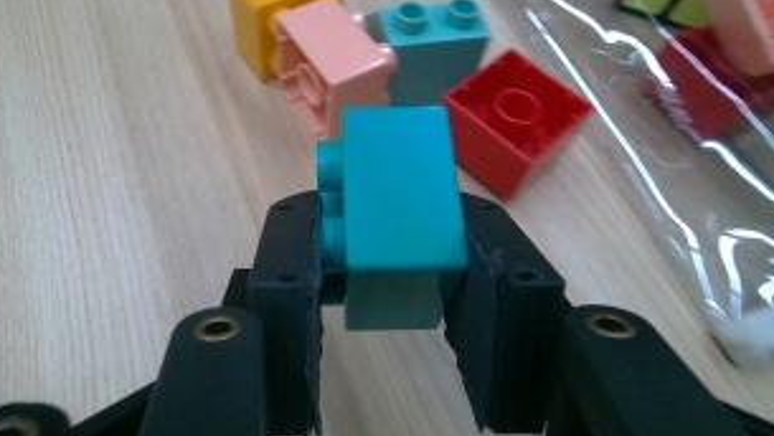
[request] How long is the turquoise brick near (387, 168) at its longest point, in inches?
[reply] 1.6 inches
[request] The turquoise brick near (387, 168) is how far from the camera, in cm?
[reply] 9.6 centimetres
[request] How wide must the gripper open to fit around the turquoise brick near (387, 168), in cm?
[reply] 2.3 centimetres
